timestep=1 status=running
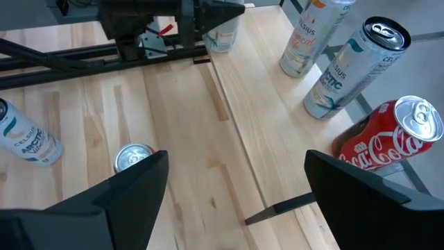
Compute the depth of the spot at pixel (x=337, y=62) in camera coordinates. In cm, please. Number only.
28.6
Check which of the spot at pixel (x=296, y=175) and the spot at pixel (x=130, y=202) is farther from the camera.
spot at pixel (x=296, y=175)
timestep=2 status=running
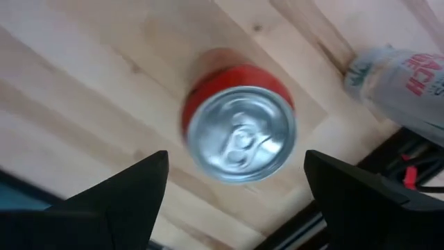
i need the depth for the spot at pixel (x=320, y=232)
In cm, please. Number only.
30.3
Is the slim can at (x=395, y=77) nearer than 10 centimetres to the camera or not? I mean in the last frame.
no
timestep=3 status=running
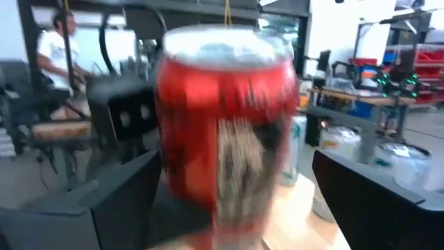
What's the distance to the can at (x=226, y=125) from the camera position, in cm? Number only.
8.1
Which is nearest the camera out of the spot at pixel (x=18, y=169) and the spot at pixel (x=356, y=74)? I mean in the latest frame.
spot at pixel (x=18, y=169)
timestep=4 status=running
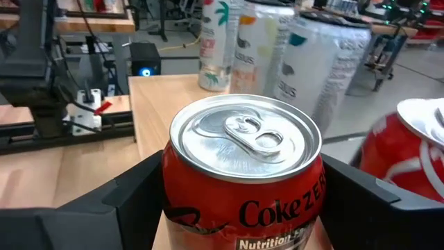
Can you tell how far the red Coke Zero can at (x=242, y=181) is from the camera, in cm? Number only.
6.5
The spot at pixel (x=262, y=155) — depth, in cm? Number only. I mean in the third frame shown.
9.0
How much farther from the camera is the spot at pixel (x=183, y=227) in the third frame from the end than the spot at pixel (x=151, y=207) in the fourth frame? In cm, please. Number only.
21.9
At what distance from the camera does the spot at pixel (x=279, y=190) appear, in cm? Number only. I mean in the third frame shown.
47.5
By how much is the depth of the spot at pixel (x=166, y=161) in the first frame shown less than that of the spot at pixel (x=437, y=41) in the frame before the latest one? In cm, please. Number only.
394.6
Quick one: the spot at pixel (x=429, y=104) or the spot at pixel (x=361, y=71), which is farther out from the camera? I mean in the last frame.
spot at pixel (x=361, y=71)
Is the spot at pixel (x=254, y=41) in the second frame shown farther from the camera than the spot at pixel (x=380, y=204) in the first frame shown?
yes
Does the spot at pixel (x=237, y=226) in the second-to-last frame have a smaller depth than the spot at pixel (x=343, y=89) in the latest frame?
yes
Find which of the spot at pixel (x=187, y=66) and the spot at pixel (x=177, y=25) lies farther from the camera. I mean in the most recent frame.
spot at pixel (x=177, y=25)
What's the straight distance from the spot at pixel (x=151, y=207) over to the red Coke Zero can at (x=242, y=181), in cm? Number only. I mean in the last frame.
3.8
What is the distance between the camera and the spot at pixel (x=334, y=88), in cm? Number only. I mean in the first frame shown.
30.5
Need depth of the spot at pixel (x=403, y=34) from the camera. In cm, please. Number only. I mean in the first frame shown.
25.0
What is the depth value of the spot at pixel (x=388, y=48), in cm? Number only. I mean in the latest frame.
297.1
